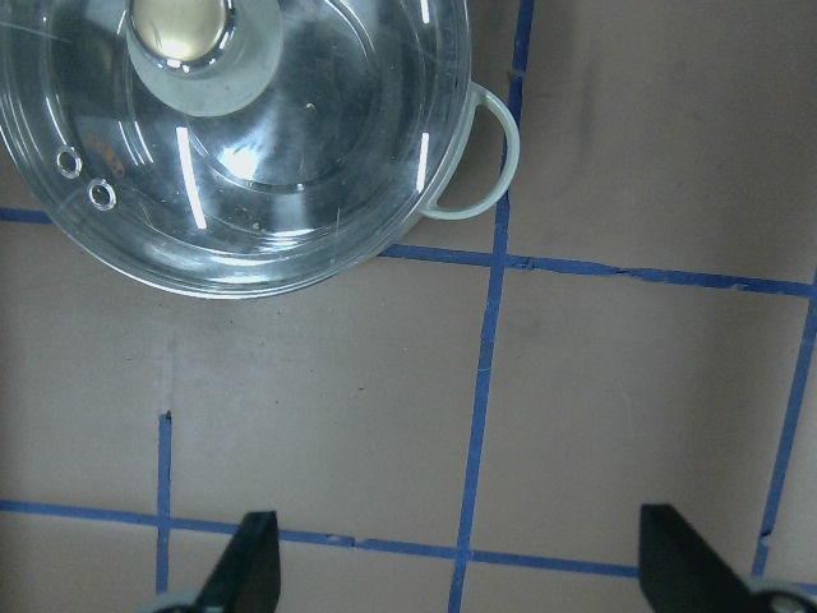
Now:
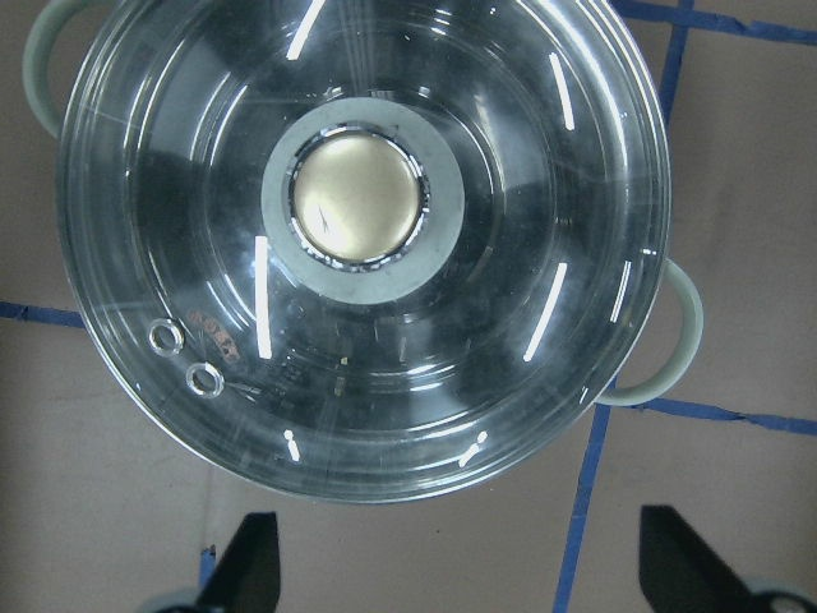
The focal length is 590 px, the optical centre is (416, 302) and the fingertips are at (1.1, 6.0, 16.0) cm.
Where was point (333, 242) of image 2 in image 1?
[165, 46]
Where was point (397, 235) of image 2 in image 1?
[213, 38]
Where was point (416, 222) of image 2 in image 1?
[227, 27]
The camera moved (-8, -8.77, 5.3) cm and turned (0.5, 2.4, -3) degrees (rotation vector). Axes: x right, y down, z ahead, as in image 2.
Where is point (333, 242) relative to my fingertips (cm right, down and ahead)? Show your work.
Same point in image 1: (165, 46)
Lens distortion: small
Without the rotation = (165, 46) rotated by (-0.5, -2.4, 3) degrees = (150, 34)
Shift in y = 34 - 242 = -208 px
Pixels from centre = 34 - 302 = -268 px
Depth = (focal length × move down - pixels from centre × move ahead) / shift = (590 × (-8.77) - (-268) × 5.3) / (-208) = (-5174.3 - (-1420.4)) / (-208) = -3753.9 / (-208) = 18.0 cm
Right of the camera = (x - centre x) × depth / focal length = (333 - 416) × 18.0 / 590 = -2.5 cm
Down from the camera = (y - centre y) × depth / focal length = (242 - 302) × 18.0 / 590 = -1.8 cm
Offset = (right, down, depth) - fingertips = (-2.5, -1.8, 18.0) - (1.1, 6.0, 16.0) = (-3.6, -7.8, 2.0) cm
Would the fingertips close on that exact spot? no
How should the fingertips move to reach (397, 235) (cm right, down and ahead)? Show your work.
Same point in image 1: (213, 38)
Lens distortion: small
Without the rotation = (213, 38) rotated by (-0.5, -2.4, 3) degrees = (200, 29)
Shift in y = 29 - 235 = -206 px
Pixels from centre = 29 - 302 = -273 px
Depth = (focal length × move down - pixels from centre × move ahead) / shift = (590 × (-8.77) - (-273) × 5.3) / (-206) = (-5174.3 - (-1446.9)) / (-206) = -3727.4 / (-206) = 18.1 cm
Right of the camera = (x - centre x) × depth / focal length = (397 - 416) × 18.1 / 590 = -0.6 cm
Down from the camera = (y - centre y) × depth / focal length = (235 - 302) × 18.1 / 590 = -2.1 cm
Offset = (right, down, depth) - fingertips = (-0.6, -2.1, 18.1) - (1.1, 6.0, 16.0) = (-1.7, -8.1, 2.1) cm
Would the fingertips close on that exact spot? no
